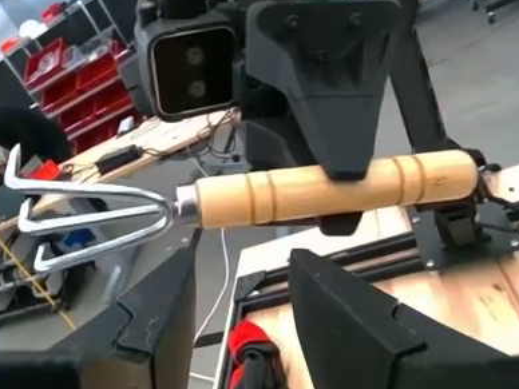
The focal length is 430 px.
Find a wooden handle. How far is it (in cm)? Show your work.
Location: (280, 194)
Endpoints: (198, 204), (476, 173)
Apparent size = √((476 - 198)² + (204 - 173)²) = 280 px
True size ≈ 9.2 cm
Distance = focal length · true size / apparent size = 430 · 9.2 / 280 = 14.1 cm
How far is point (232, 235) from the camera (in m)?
2.70
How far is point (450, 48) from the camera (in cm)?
327.1
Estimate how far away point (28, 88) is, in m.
5.04
